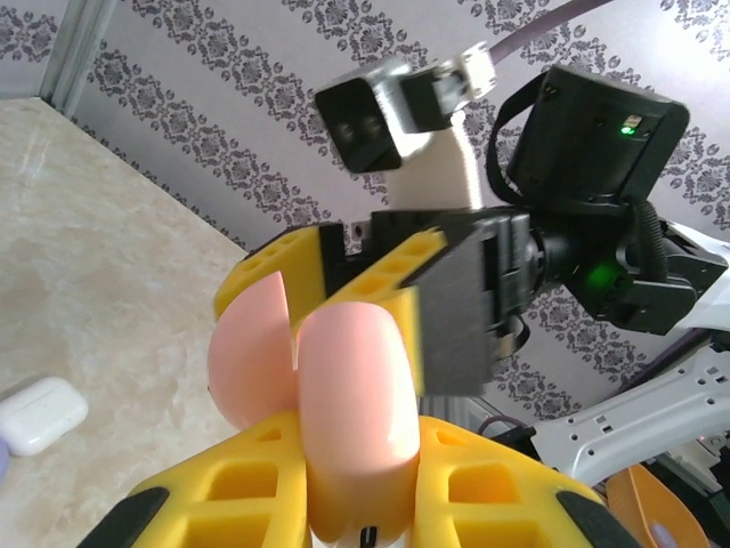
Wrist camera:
(1) Compare the depth of the surface at [430, 182] and the surface at [392, 333]; which is closer to the camera?
Solution: The surface at [392, 333].
(2) Guess how far the surface at [553, 384] is from the lens.
Solution: 75.4 cm.
(3) I'd like to know the distance between the surface at [347, 365] and the surface at [98, 430].
Solution: 35.6 cm.
(4) Which has the lower depth value, the surface at [98, 430] or the surface at [359, 453]?
Solution: The surface at [359, 453].
(5) How much distance separates the camera from the surface at [347, 365]?
Solution: 7.4 cm.
